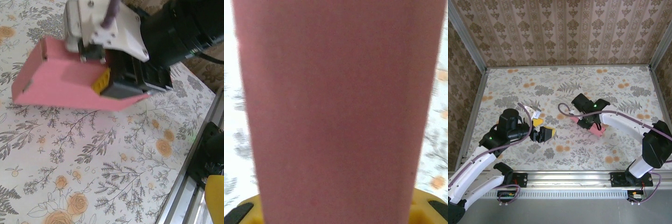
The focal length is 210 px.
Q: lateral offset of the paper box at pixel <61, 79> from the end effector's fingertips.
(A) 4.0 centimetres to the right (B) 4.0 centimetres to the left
B
